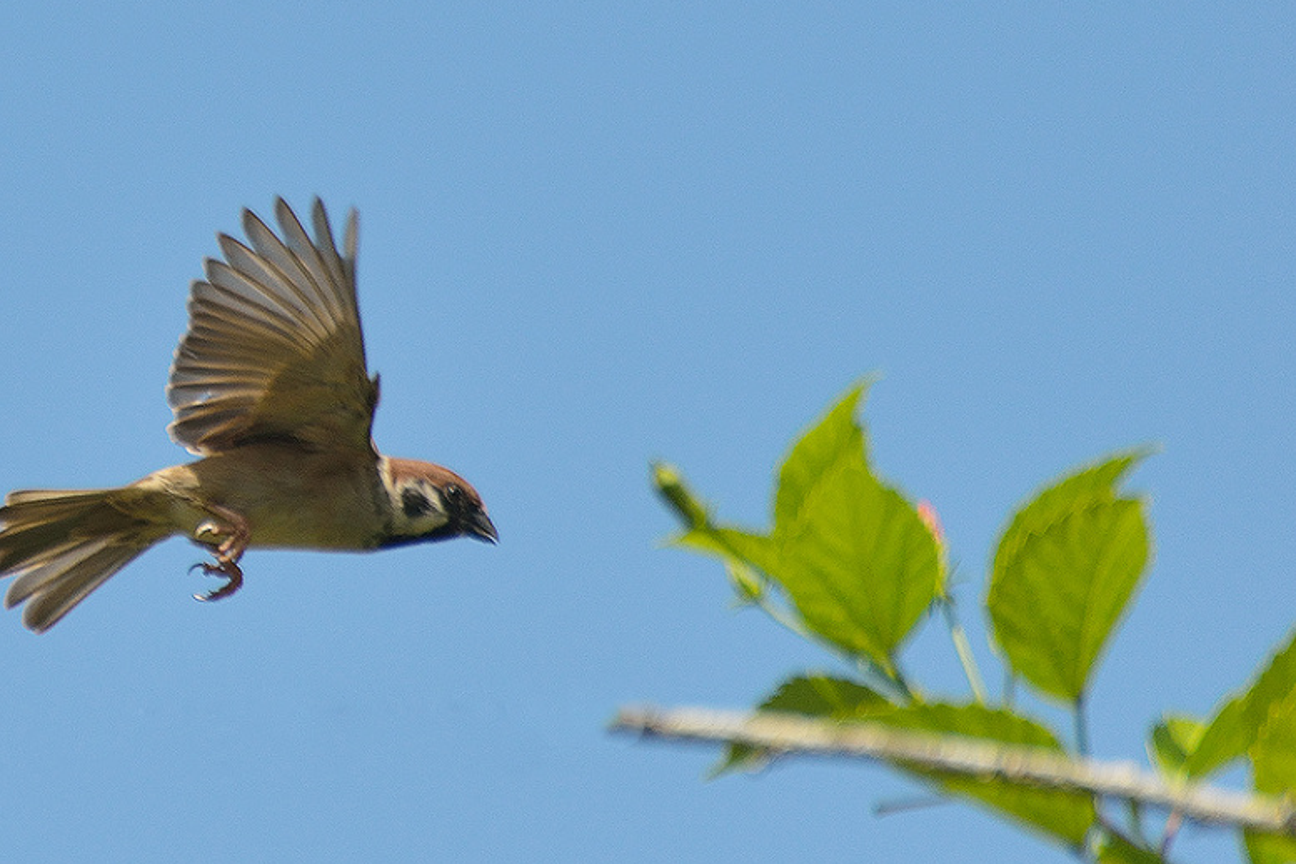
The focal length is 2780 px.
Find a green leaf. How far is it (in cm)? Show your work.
Location: (996, 793)
Opposite edges: (898, 708), (1088, 831)
Span in the image = sqrt((1088 - 898)**2 + (831 - 708)**2) = 226 px
Actual span ~ 5.8 cm
Distance = focal length * actual span / span in the image = 2780 * 5.8 / 226 = 71.3 cm
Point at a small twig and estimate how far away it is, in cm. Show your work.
Location: (963, 648)
Opposite edges: (946, 594), (979, 701)
Span in the image = sqrt((979 - 946)**2 + (701 - 594)**2) = 112 px
Actual span ~ 3.0 cm
Distance = focal length * actual span / span in the image = 2780 * 3.0 / 112 = 74.5 cm
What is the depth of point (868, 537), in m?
0.729
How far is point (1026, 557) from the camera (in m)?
0.723
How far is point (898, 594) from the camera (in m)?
0.731
